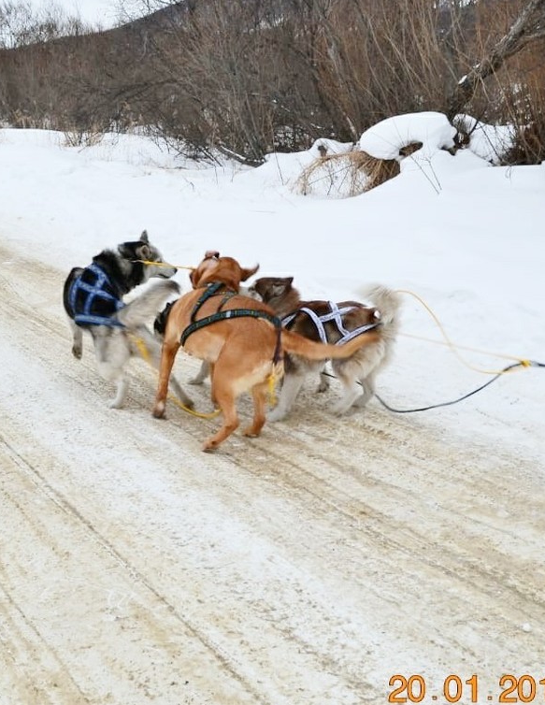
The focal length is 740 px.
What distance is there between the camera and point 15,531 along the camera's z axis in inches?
155

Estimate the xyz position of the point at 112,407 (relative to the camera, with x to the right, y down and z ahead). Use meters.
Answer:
(-1.23, 0.42, 5.68)

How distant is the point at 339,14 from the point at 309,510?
11249mm

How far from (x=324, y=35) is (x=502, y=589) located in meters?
11.9

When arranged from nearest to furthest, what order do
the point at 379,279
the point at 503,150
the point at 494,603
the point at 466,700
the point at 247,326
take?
1. the point at 466,700
2. the point at 494,603
3. the point at 247,326
4. the point at 379,279
5. the point at 503,150

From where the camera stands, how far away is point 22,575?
3563 mm

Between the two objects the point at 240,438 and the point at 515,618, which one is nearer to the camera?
the point at 515,618

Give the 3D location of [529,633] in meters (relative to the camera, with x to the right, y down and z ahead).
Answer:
(1.12, 1.22, 3.18)

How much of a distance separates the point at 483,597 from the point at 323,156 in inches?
389

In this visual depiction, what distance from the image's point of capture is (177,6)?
50.3 feet

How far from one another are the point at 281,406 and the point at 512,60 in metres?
7.29

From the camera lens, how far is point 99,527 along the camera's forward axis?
3.99 metres

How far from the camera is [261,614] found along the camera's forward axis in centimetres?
330

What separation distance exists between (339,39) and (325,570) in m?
11.5

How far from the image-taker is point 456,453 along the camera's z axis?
4.88 meters

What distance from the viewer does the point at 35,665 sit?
3.01 meters

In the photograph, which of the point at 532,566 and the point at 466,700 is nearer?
the point at 466,700

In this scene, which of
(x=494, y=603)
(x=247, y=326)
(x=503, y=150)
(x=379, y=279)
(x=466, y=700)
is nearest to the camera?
(x=466, y=700)

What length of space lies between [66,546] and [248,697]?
1.39 meters

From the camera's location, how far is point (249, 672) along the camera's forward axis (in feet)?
9.77

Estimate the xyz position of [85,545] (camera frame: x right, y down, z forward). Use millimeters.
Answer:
(-966, 998, 3815)

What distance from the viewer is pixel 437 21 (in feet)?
38.2

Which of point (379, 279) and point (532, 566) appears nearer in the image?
point (532, 566)
